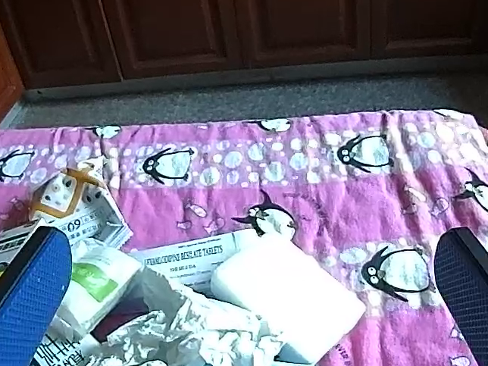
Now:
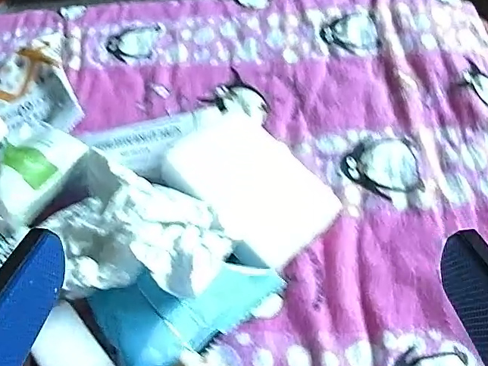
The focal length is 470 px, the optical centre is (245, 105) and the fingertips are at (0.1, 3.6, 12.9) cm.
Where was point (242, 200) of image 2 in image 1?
[283, 308]
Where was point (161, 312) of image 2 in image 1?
out of view
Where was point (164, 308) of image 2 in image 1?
out of view
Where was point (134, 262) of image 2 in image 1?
[201, 363]
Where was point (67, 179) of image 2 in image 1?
[124, 292]
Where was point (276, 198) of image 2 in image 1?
[310, 305]
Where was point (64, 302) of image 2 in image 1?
out of view
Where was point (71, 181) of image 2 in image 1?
[127, 293]
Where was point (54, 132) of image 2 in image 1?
[108, 249]
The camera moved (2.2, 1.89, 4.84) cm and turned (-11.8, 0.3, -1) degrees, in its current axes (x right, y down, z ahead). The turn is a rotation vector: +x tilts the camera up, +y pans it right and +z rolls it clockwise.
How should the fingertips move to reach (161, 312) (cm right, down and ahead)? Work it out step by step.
Match in image 1: out of view, so can't triangulate
Depth by eye ≈ 19.4 cm
Right of the camera ≈ -3.8 cm
Down from the camera ≈ 9.3 cm
From the fingertips = (right, down, depth) - fingertips = (-3.8, 9.3, 19.4) - (0.1, 3.6, 12.9) = (-3.9, 5.7, 6.5) cm
Would closing now pinch that exact spot? no
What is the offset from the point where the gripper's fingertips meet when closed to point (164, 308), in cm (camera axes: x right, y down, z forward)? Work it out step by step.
Match in image 1: out of view, so can't triangulate
Depth by eye ≈ 19.5 cm
Right of the camera ≈ -3.7 cm
Down from the camera ≈ 9.1 cm
From the fingertips = (right, down, depth) - fingertips = (-3.7, 9.1, 19.5) - (0.1, 3.6, 12.9) = (-3.8, 5.5, 6.6) cm
Would closing now pinch that exact spot? no
